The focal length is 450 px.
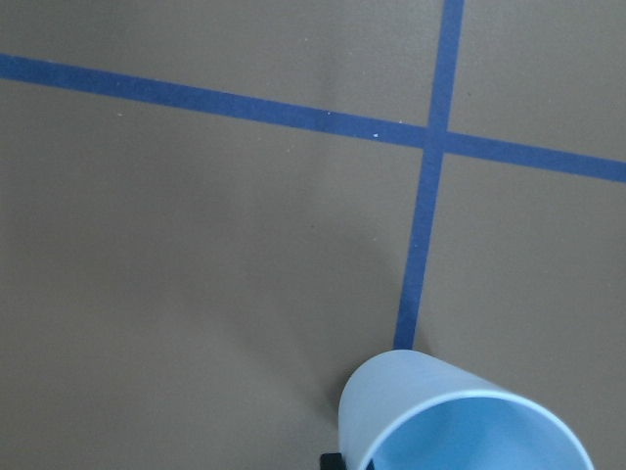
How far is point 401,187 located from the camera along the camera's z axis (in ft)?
0.695

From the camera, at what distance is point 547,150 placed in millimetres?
219

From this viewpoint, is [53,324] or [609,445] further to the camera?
[609,445]

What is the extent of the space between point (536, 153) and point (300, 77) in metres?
0.118

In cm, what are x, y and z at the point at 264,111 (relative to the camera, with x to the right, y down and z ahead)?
(-2.2, -5.6, 20.2)

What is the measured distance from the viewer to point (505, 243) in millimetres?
220

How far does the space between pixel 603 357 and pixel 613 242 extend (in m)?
0.059

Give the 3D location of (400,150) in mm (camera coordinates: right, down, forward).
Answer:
(41, -40, 211)

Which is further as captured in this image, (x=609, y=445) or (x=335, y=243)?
(x=609, y=445)

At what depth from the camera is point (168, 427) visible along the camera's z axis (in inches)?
8.13

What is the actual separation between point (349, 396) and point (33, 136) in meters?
0.178

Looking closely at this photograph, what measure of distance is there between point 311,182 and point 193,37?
0.081 meters

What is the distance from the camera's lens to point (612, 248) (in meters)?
0.227

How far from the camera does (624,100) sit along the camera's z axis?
0.730ft

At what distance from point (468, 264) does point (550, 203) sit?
5.1 centimetres

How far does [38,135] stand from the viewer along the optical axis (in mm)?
191

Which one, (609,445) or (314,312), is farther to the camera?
(609,445)

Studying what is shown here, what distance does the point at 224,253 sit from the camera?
20.4cm

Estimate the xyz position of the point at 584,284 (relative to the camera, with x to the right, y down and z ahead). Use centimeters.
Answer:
(13.6, 2.4, 22.7)

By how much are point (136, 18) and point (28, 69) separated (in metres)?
0.050

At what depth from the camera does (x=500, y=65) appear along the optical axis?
21.3 centimetres
